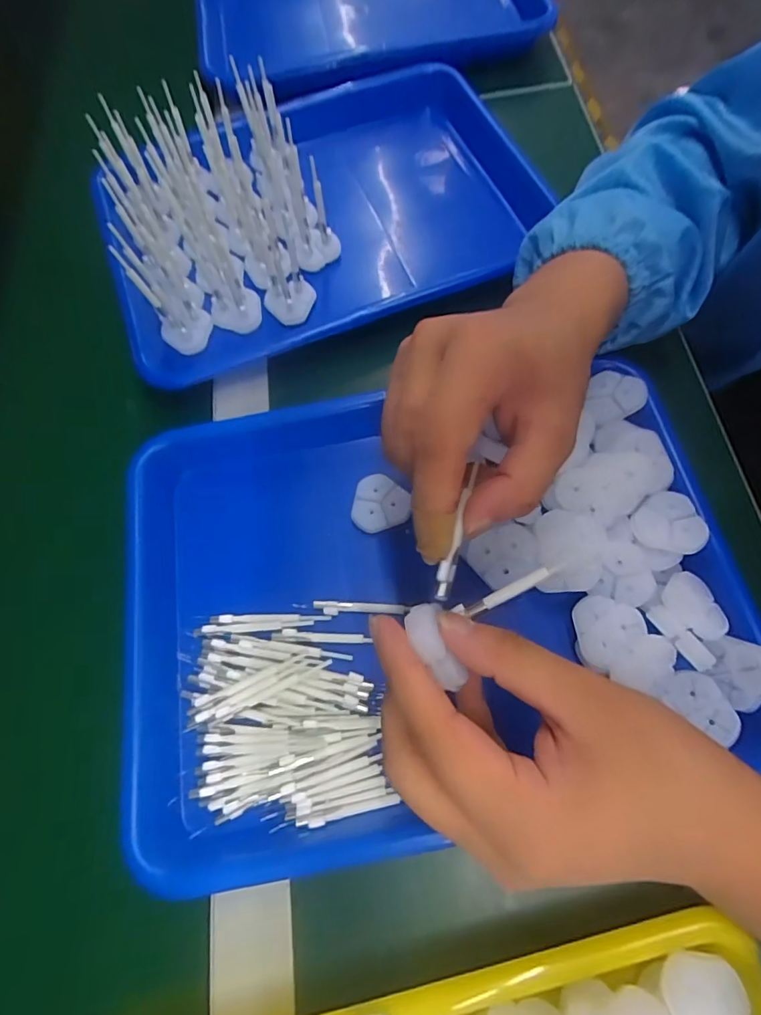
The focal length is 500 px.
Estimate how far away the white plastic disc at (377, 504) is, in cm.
31.0
